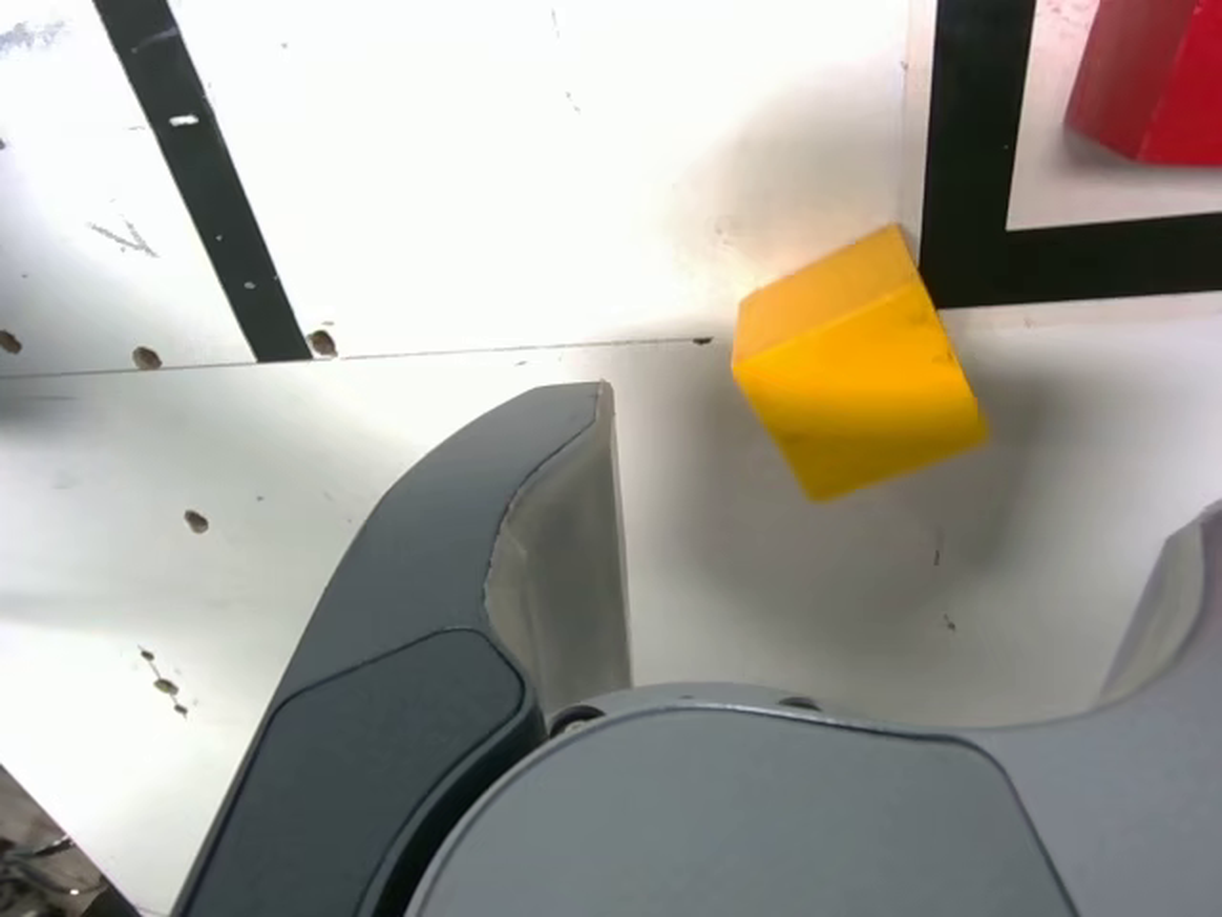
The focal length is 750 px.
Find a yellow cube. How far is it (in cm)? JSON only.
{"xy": [860, 365], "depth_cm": 14.7}
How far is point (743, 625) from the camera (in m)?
0.251
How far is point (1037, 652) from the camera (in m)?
0.233
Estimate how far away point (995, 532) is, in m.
0.212
